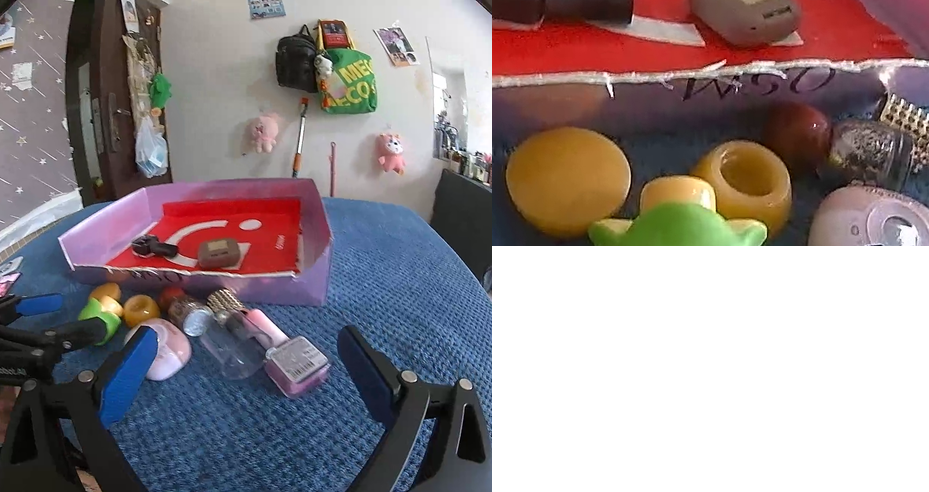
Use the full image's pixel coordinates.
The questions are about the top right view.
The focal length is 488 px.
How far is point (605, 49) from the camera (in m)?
0.22
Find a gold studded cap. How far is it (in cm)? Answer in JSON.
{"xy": [916, 128], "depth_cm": 17.6}
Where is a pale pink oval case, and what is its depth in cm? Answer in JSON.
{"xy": [843, 239], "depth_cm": 13.4}
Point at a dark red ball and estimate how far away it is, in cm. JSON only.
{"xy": [797, 133], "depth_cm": 16.8}
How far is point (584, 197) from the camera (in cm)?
13.9
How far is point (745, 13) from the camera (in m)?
0.23
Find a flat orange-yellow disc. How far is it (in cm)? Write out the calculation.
Position in the image: (567, 180)
Edges: (516, 209), (620, 147)
Span in the image = √((620 − 516)² + (209 − 147)²) = 121 px
Actual span ≈ 3.8 cm
Distance = focal length × actual span ÷ span in the image = 488 × 3.8 ÷ 121 = 15.3 cm
